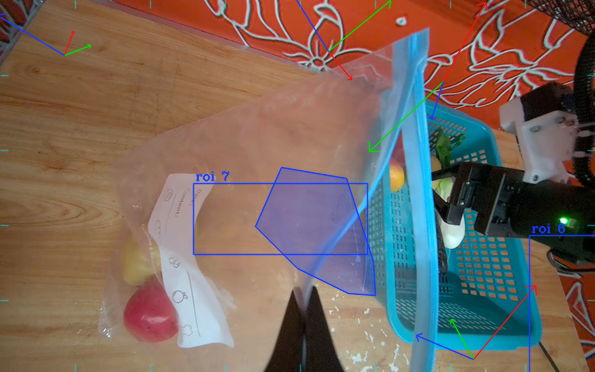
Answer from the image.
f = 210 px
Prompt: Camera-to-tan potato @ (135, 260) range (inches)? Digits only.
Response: 10.8

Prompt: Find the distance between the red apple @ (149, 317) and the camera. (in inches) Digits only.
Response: 8.6

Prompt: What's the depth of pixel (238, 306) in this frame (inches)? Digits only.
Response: 11.6

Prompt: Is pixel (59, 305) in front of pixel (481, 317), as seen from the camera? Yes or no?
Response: yes

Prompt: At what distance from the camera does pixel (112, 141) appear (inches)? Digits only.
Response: 12.2

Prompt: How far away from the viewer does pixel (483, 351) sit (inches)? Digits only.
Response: 15.2

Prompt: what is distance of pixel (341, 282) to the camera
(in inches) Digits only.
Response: 13.6

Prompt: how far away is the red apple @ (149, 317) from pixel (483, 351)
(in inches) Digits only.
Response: 21.6

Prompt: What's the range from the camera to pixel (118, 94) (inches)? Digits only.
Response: 13.0

